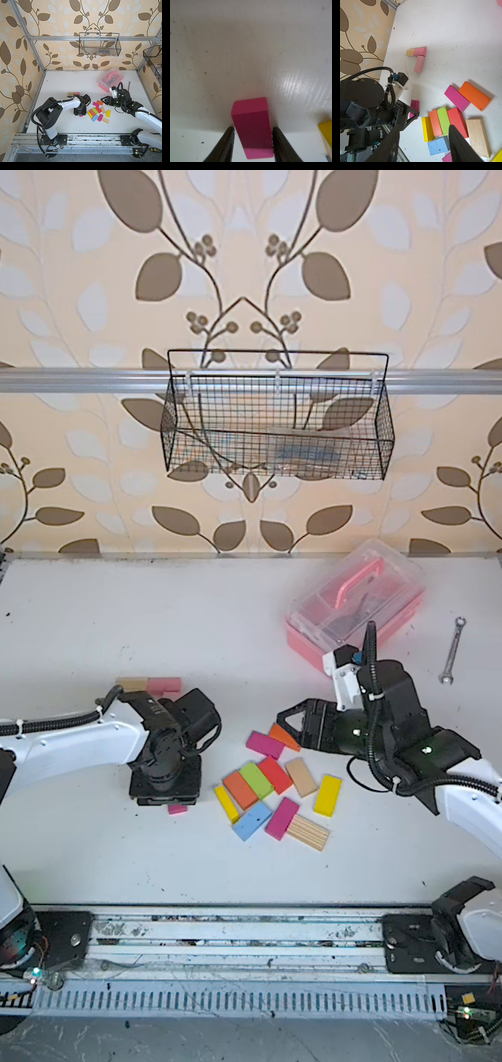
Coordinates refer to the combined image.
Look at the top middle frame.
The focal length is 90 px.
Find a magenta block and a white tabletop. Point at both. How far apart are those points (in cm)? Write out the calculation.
Magenta block: at (250, 112), depth ≈ 6.8 cm
White tabletop: at (222, 56), depth ≈ 6.1 cm
Difference across the image ≈ 4.2 cm
Depth difference = 6.8 - 6.1 = 0.7 cm
Total distance = √(difference across the image² + depth difference²) = √(4.2² + 0.7²) = 4.3 cm
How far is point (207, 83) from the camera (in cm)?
7.0
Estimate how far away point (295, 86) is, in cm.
7.2
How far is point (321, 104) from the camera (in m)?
0.08
